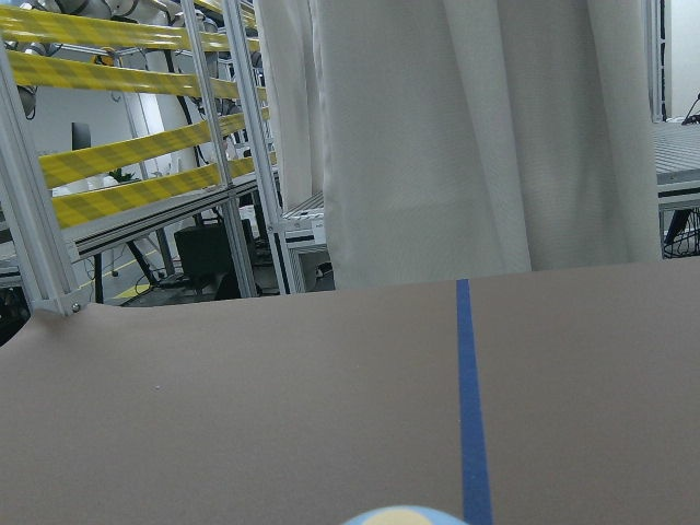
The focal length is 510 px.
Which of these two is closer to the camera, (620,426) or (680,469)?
(680,469)

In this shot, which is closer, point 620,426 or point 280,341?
point 620,426

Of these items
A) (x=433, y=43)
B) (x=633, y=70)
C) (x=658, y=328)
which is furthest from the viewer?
(x=433, y=43)

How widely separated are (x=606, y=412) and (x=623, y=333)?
0.088 metres

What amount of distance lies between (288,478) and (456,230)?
824 mm

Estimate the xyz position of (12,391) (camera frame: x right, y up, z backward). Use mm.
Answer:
(-245, -92, -368)

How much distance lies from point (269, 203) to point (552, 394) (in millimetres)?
868

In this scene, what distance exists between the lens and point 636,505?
179 mm

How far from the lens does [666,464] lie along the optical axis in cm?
19.5

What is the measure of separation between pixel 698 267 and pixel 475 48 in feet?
1.920

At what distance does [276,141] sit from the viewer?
125.4cm

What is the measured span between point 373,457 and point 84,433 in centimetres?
17.7

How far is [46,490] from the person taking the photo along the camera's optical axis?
0.247 m

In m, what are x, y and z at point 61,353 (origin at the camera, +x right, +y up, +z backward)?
(-0.240, -0.074, -0.422)

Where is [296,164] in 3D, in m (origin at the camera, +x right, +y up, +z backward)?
(-0.138, 0.260, -1.318)

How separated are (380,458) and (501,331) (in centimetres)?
14.2

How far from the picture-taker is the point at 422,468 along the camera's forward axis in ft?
0.714

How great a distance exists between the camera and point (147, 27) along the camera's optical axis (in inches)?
72.04

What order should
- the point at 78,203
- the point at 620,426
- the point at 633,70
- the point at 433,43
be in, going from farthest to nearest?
the point at 78,203
the point at 433,43
the point at 633,70
the point at 620,426

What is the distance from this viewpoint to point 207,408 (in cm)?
30.0

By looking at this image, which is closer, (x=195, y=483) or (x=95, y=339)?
(x=195, y=483)

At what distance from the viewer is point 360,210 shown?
101.9 cm

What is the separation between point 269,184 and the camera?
1042mm
